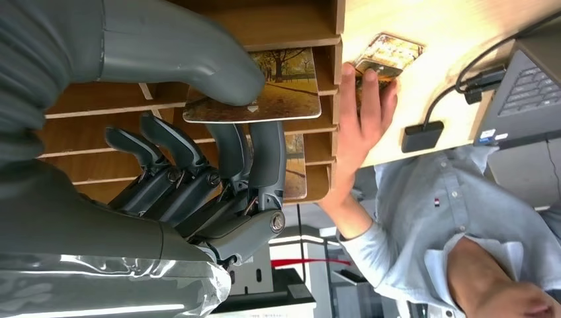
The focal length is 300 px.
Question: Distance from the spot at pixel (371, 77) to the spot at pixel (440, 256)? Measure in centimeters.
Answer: Roughly 45.7 centimeters in a straight line.

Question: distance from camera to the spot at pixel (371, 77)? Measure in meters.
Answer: Approximately 0.304 meters.

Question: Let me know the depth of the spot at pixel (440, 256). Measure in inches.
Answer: The camera is 23.1 inches from the spot at pixel (440, 256).

